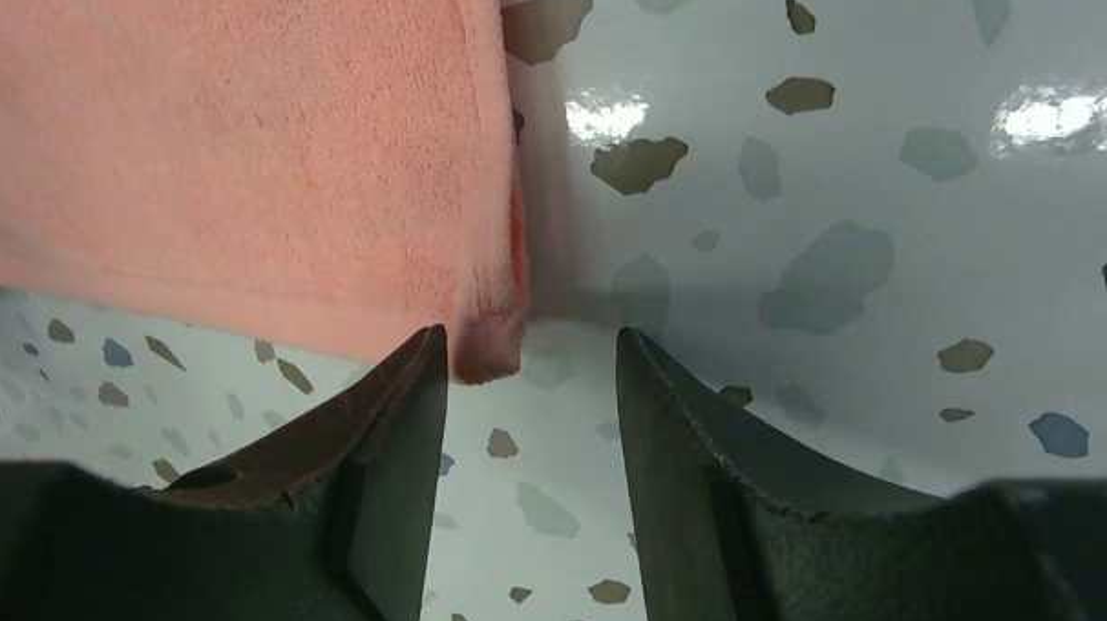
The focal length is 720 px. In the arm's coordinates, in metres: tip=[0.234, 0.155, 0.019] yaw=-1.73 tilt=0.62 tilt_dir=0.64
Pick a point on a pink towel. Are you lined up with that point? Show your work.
Pink towel: at (223, 103)
Spot straight below the gripper: (531, 344)
Error right in the image ≈ -0.081 m
Error up in the image ≈ 0.042 m
Image right, in the arm's axes = (cos(yaw), sin(yaw)) = (cos(-1.73), sin(-1.73)) = (-0.159, -0.987)
Image up, in the arm's axes = (-sin(yaw), cos(yaw)) = (0.987, -0.159)
Move = error right * image right + error up * image up = -0.081 * (-0.159, -0.987) + 0.042 * (0.987, -0.159) = (0.054, 0.073) m
Target = tip + move = (0.234, 0.155) + (0.054, 0.073) = (0.288, 0.228) m
Distance to move = sqrt(0.054^2 + 0.073^2) = 0.091 m
Lined up (within 0.02 m)? 0.091 >= 0.02, so no
